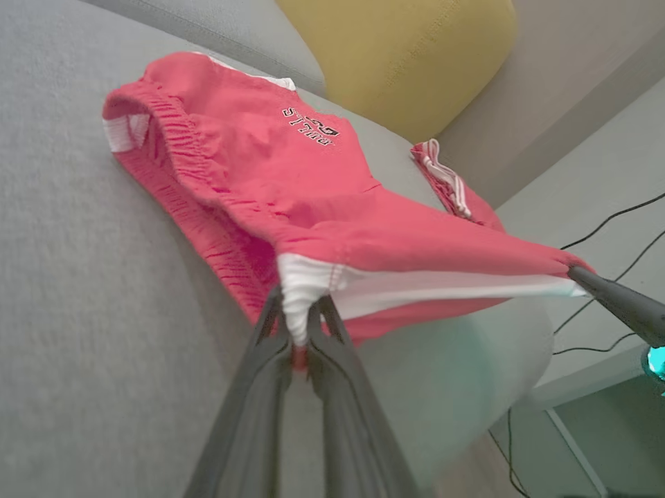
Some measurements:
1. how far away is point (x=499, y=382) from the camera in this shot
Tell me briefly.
Point (x=499, y=382) sits 36.3 cm from the camera.
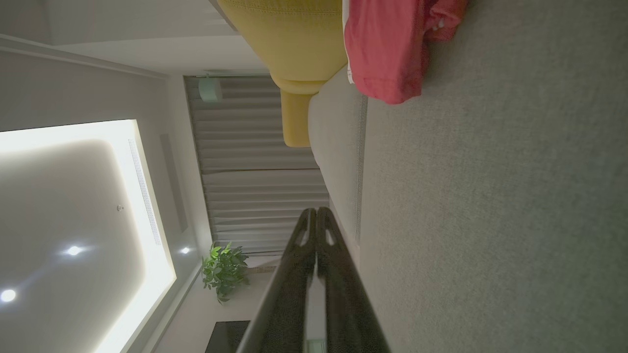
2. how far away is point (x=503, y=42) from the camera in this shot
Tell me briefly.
Point (x=503, y=42) sits 12.9 cm from the camera.
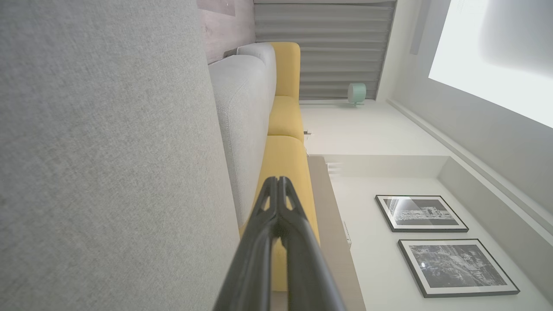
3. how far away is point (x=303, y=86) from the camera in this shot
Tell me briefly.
Point (x=303, y=86) sits 382.1 cm from the camera.
